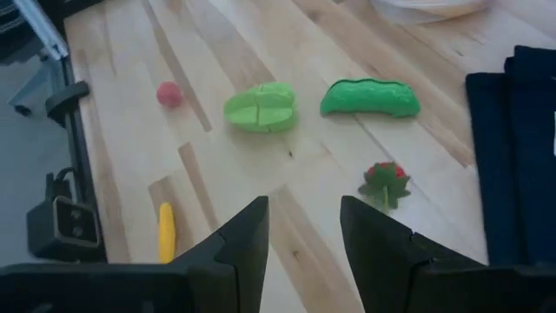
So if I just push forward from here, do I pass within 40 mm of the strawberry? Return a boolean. False
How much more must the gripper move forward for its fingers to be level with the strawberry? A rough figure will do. The gripper's remaining advance to be level with the strawberry is 108 mm.
